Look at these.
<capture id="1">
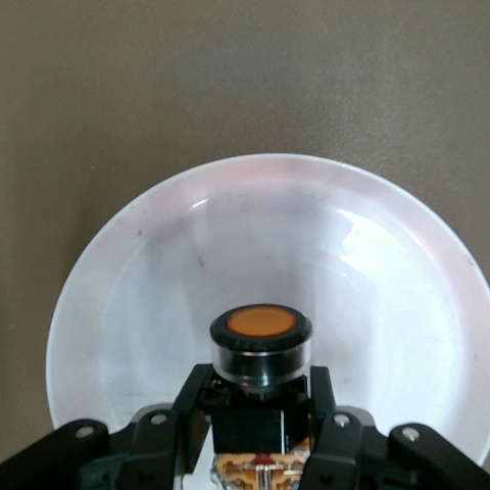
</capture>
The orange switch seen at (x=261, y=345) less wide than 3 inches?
Yes.
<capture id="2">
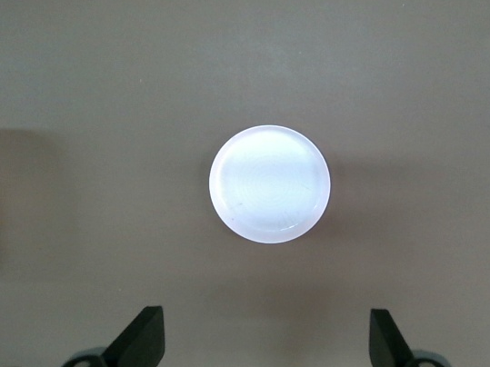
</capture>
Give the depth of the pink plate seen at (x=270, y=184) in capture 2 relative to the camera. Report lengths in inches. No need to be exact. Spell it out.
Twenty-one inches.
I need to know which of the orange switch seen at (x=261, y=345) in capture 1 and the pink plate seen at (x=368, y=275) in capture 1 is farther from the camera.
The pink plate.
